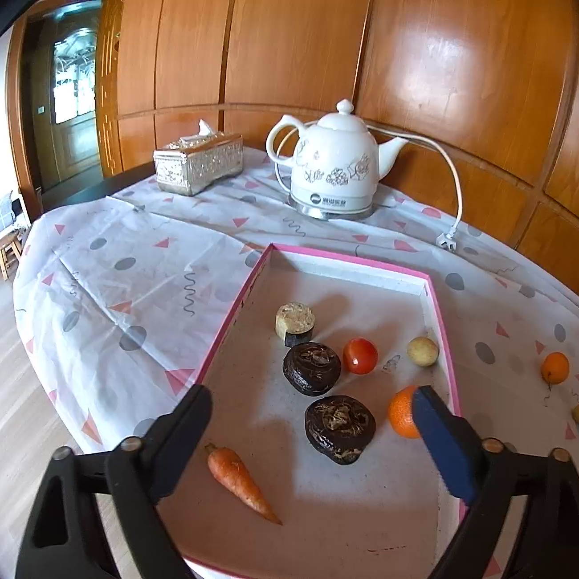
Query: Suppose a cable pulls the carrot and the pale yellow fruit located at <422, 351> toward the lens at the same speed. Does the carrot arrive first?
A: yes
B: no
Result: A: yes
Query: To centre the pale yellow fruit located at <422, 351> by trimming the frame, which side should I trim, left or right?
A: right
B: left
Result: B: left
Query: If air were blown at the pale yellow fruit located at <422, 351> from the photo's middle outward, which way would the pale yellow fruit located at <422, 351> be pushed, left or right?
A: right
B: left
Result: A: right
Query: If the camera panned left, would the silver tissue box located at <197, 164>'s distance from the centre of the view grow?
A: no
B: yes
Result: A: no
